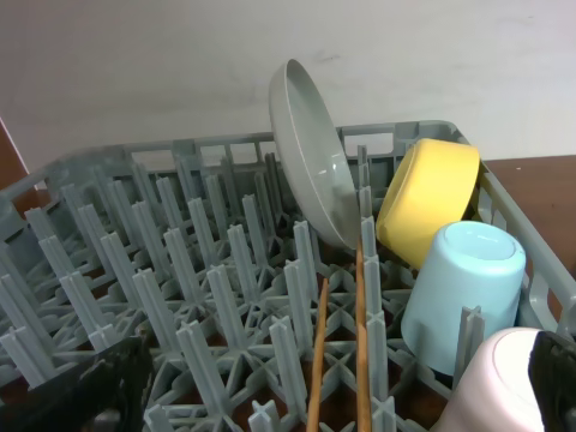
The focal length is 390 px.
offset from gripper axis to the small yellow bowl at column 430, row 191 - 0.065 meters right and 0.040 meters down.
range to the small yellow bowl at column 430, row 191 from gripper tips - 0.215 meters.
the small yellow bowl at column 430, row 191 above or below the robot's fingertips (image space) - Above.
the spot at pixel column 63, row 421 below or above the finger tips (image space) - Below.
